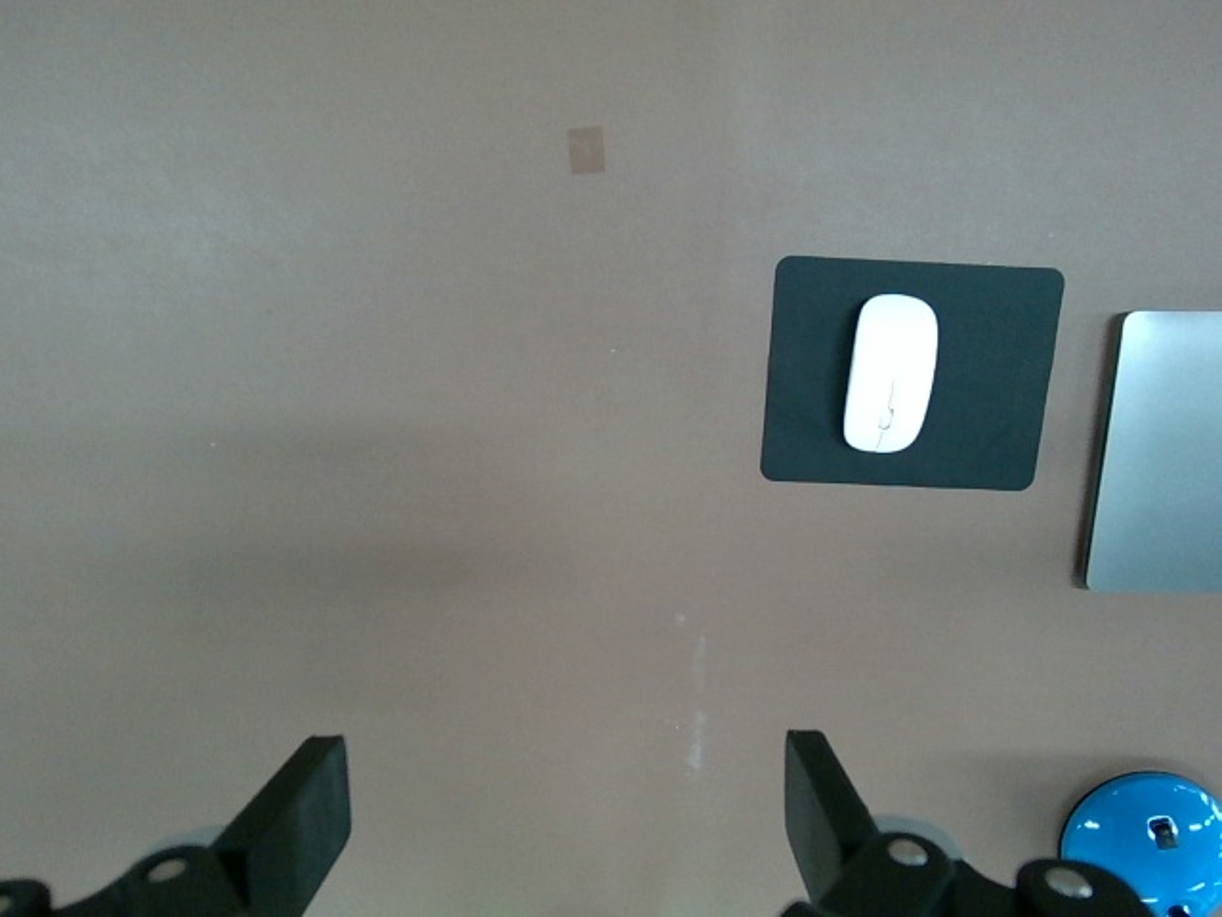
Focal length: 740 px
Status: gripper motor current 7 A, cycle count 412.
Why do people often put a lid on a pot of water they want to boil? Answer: A lid traps heat, so the water boils faster.
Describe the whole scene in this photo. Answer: A white computer mouse sits on a dark mouse pad, with a flat silver object partly in view to its right. A shiny blue rounded object is in the bottom right corner, and two black gripper fingers reach in from the bottom edge. Most of the plain surface is empty, apart from a few faint marks and a small brownish patch.
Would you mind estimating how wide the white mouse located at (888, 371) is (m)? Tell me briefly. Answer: The span of the white mouse located at (888, 371) from edge to edge is 0.059 meters.
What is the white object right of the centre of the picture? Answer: A computer mouse
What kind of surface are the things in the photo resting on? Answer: They are resting on a plain, smooth, greyish-beige surface.
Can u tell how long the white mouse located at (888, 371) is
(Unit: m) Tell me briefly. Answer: The physical length of the white mouse located at (888, 371) comes to roughly 0.111 meters.
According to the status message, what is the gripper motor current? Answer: The gripper motor current is 7 A.
